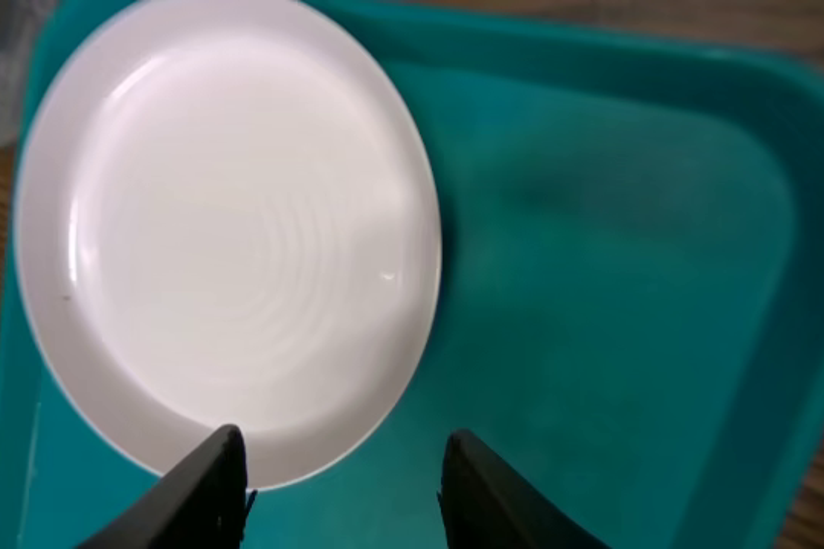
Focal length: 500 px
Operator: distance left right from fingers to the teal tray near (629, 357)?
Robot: Close to 92 mm right.
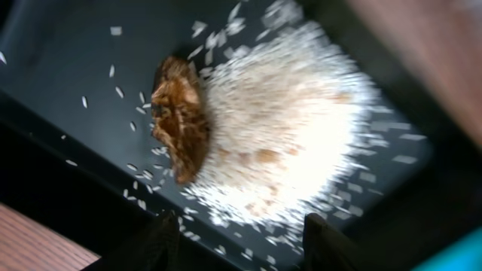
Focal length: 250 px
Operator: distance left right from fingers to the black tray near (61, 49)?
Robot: Close to 103 mm left.
